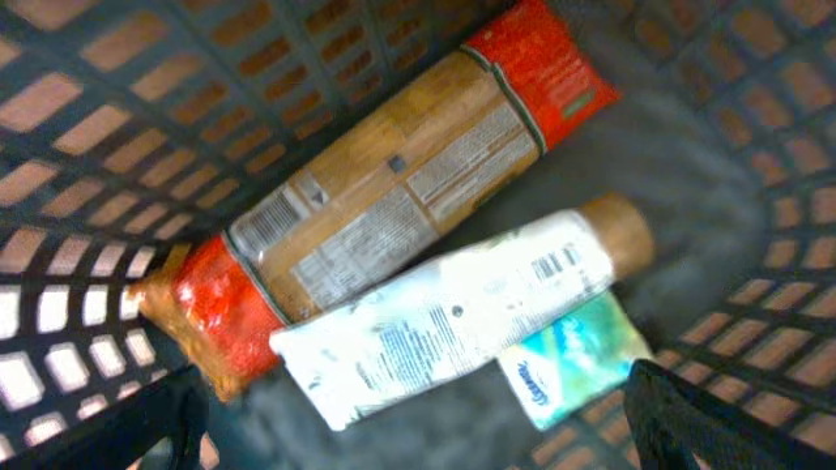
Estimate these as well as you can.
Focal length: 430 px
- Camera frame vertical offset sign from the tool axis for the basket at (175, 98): Up
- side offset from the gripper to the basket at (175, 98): Left by 10.3 cm
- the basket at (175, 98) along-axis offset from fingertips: 11.6 cm
